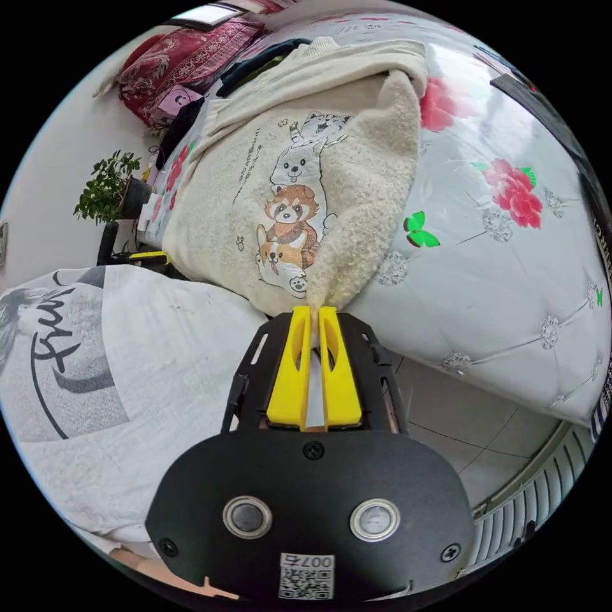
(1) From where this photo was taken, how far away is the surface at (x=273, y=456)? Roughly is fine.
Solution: About 4 cm from the camera.
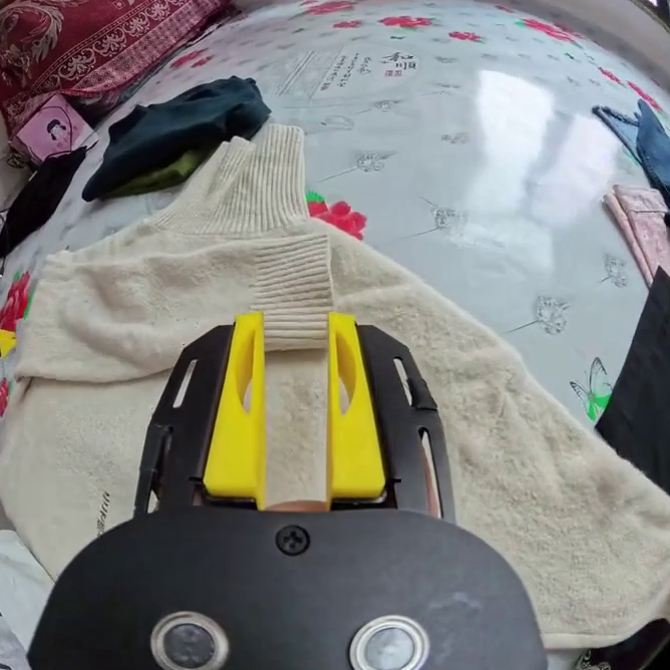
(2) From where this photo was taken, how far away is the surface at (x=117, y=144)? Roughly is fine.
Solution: About 34 cm from the camera.
